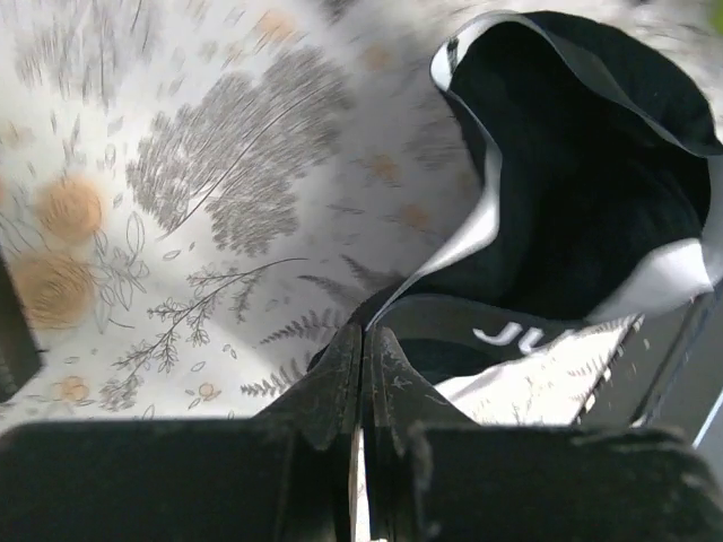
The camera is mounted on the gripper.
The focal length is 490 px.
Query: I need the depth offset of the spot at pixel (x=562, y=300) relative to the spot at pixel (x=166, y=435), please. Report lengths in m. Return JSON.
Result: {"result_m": 0.191}
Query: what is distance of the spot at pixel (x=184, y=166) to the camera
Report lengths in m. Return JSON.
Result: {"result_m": 0.258}
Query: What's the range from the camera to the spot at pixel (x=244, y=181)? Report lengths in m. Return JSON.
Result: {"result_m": 0.267}
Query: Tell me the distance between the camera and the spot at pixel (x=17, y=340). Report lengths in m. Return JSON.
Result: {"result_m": 0.222}
